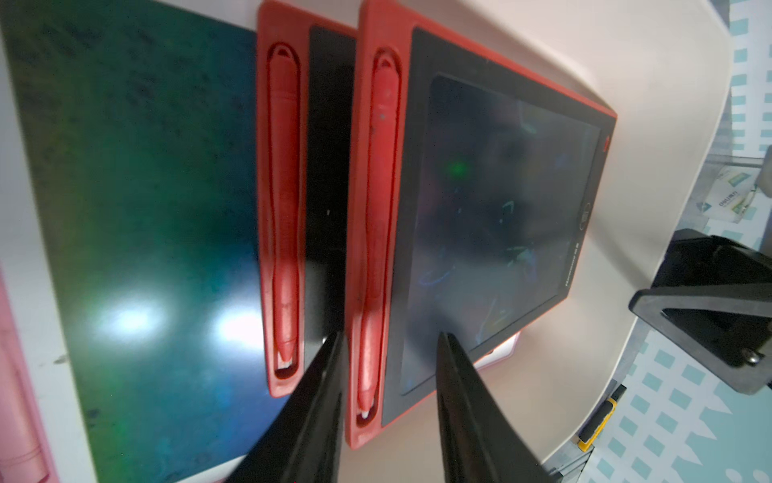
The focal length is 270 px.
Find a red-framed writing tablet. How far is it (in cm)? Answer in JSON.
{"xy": [478, 145], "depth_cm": 11.0}
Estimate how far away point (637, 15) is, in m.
0.130
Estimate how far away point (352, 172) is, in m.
0.085
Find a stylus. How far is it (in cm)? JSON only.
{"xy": [384, 73], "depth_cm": 8.0}
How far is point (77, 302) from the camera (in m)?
0.085
